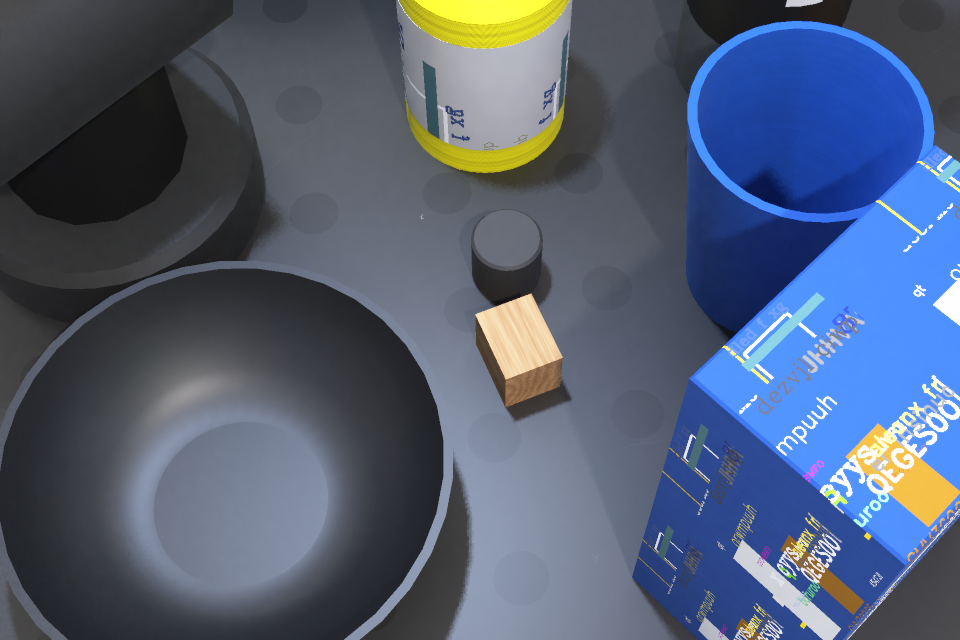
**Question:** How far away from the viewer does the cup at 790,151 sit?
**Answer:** 19.3 inches.

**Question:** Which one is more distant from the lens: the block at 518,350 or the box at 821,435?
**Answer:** The block.

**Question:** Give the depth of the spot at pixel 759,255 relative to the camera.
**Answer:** 17.3 inches.

